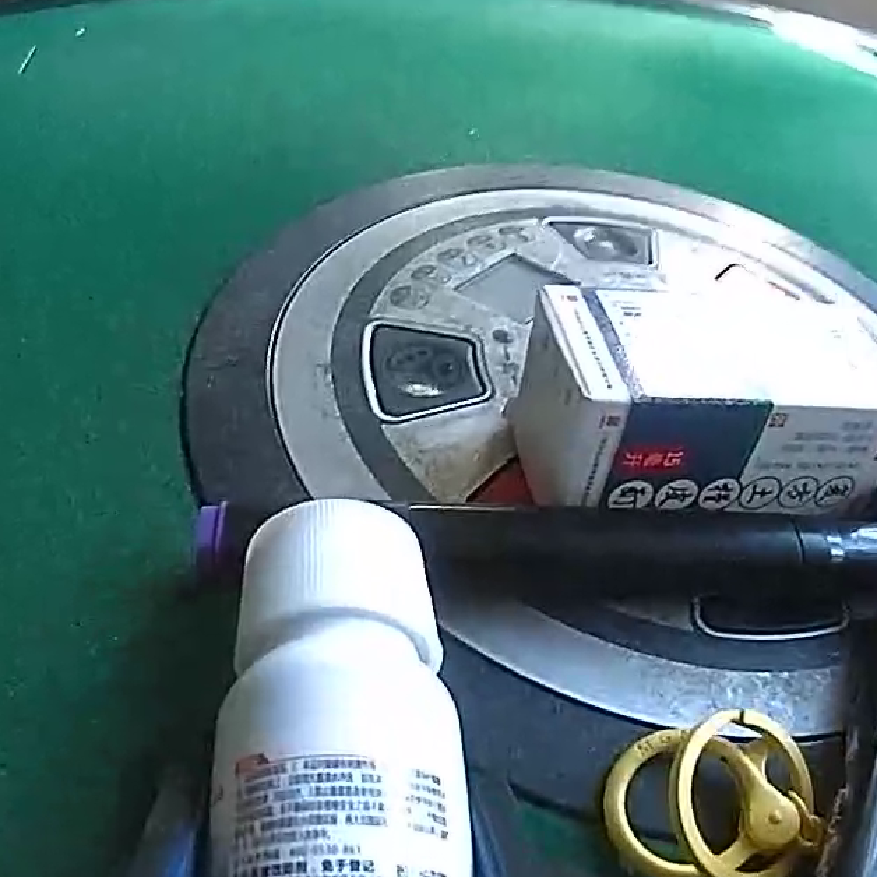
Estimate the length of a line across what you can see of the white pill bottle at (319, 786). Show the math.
Real size ≈ 3.0 cm
Edges: (212, 786), (464, 786)
Apparent size = 464 − 212 = 252 px
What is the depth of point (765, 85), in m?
0.364
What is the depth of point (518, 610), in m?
0.153
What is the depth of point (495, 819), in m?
0.098
